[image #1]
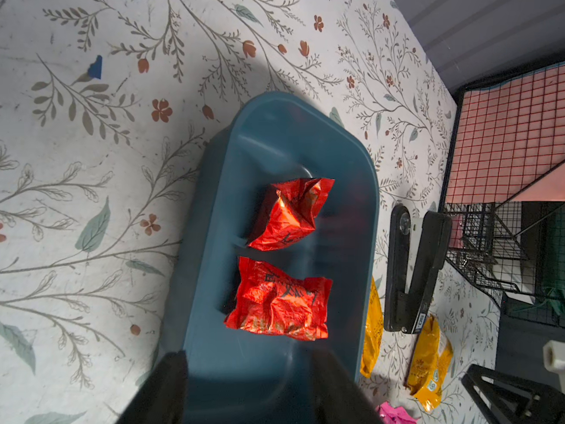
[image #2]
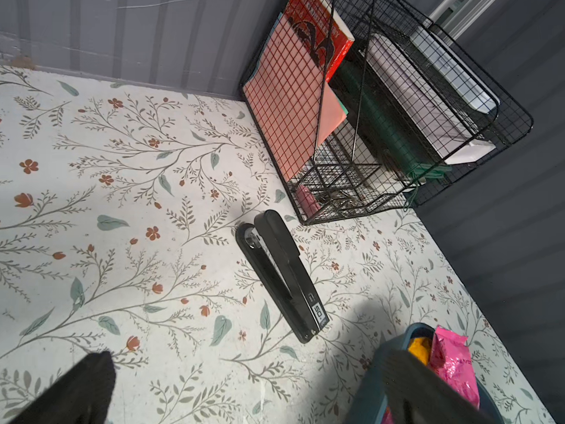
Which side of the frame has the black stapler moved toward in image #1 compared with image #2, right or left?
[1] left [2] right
2
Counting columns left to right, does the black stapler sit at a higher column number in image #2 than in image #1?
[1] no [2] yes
1
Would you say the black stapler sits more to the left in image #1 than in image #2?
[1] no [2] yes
1
